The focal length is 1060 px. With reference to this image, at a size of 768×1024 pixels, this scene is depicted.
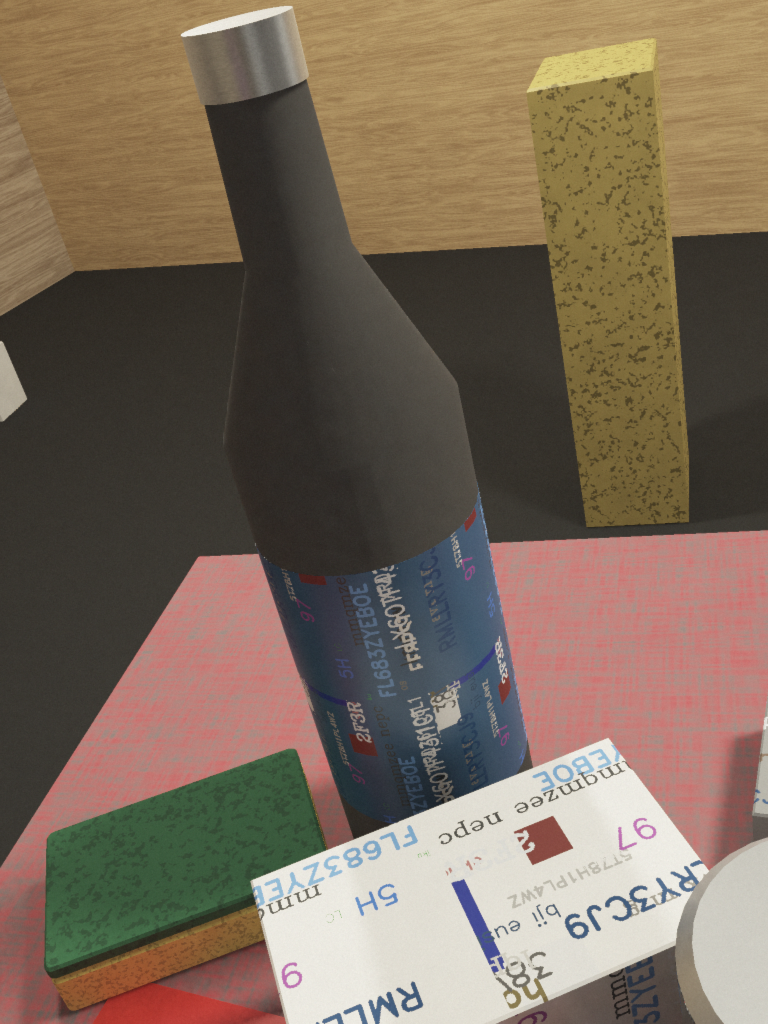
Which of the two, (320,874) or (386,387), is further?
(320,874)

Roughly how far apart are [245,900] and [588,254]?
1.546 m

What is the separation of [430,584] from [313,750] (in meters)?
0.180

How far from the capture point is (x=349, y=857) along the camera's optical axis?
0.338 meters

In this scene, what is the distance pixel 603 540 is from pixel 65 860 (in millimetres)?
311

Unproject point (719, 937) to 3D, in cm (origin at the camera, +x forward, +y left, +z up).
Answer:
(23.8, -7.5, -9.5)

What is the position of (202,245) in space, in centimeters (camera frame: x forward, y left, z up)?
(414.8, 70.8, 104.0)

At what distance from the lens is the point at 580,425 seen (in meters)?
1.945

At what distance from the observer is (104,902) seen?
1.300 feet

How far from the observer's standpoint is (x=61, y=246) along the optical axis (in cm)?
444.6

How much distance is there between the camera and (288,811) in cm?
41.5

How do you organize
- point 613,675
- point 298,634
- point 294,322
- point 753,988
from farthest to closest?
1. point 613,675
2. point 298,634
3. point 294,322
4. point 753,988

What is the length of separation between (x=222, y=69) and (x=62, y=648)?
1.967 meters

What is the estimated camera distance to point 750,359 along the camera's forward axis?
2.516 m

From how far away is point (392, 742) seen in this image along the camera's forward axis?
35.6 centimetres

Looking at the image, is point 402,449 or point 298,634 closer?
point 402,449

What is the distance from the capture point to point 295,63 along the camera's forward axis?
275 mm
